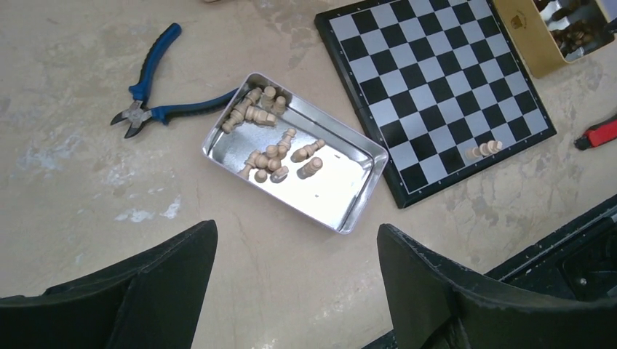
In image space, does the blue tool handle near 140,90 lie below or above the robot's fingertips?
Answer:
Above.
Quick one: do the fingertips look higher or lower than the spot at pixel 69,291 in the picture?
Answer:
Higher.
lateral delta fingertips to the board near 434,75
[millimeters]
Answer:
Right 179 millimeters.
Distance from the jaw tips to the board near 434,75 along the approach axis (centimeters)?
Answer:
32.0 centimeters.
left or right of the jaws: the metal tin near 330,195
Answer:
Right.
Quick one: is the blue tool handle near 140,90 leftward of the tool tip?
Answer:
Yes.
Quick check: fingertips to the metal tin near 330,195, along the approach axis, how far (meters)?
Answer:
0.170 meters.
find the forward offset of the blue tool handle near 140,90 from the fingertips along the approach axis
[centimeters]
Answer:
23.2 centimeters.
